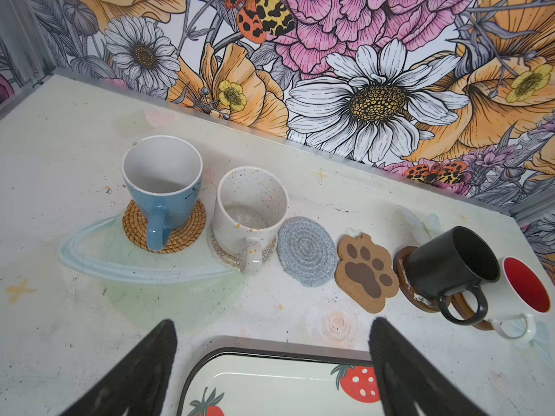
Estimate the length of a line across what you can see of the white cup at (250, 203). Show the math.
Physical size ≈ 11.3 cm
Edges: (226, 252), (267, 171)
Apparent size = √((267 - 226)² + (252 - 171)²) = 91 px
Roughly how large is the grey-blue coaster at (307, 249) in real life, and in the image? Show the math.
Physical size ≈ 11.2 cm
Edges: (294, 217), (319, 285)
Apparent size = √((319 - 294)² + (285 - 217)²) = 72 px
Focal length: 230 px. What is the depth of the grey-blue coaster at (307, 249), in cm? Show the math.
Depth = focal length × physical size / apparent size = 230 × 11.2 / 72 = 35.8 cm
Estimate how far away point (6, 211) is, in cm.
28.7
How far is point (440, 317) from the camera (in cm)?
39.6
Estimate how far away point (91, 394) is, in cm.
6.6
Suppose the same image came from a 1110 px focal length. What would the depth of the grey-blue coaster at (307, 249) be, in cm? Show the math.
Depth = focal length × physical size / apparent size = 1110 × 11.2 / 72 = 172.7 cm
